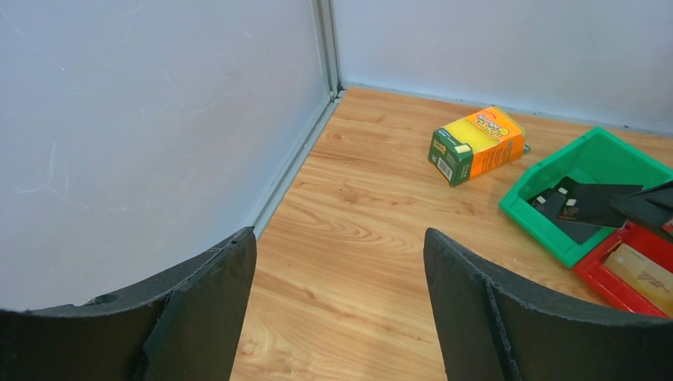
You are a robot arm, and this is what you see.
sideways move needed to align with the card located at column 587, row 209?
Answer: 11.6 inches to the right, approximately.
